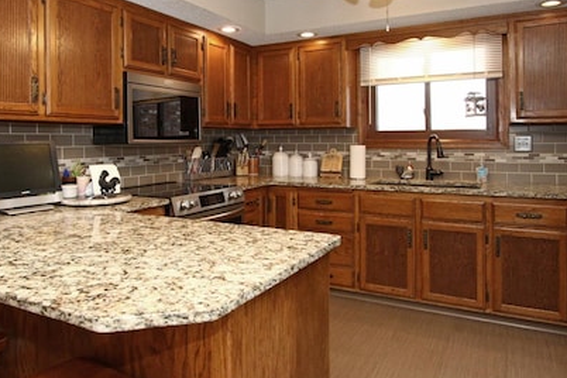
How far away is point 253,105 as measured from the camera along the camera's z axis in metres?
4.50

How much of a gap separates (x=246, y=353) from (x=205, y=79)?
296 centimetres

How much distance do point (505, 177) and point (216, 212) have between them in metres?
2.22

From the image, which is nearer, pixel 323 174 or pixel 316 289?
pixel 316 289

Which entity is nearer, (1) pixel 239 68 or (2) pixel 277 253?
(2) pixel 277 253

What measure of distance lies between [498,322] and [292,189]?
1.73 m

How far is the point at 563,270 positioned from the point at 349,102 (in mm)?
1960

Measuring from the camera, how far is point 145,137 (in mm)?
3192

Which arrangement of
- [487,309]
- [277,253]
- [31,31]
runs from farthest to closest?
[487,309] > [31,31] > [277,253]

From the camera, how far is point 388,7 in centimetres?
366

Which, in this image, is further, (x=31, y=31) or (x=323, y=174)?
(x=323, y=174)

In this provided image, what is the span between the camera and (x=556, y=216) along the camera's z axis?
10.6ft

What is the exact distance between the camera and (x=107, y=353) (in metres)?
1.29

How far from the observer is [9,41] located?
7.46ft

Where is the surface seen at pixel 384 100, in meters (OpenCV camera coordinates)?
(0.85, -0.76, 4.33)

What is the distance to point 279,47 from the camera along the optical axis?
4.39m

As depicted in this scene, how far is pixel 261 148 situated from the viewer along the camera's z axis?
486 cm

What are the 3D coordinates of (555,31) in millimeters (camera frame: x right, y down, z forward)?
(1810, -1059, 3519)

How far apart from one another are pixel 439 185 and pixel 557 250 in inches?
34.5

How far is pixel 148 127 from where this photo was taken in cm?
320

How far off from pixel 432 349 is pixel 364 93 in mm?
2245

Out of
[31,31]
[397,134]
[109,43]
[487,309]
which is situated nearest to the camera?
[31,31]

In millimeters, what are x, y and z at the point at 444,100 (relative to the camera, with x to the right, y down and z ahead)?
(1288, -711, 4114)
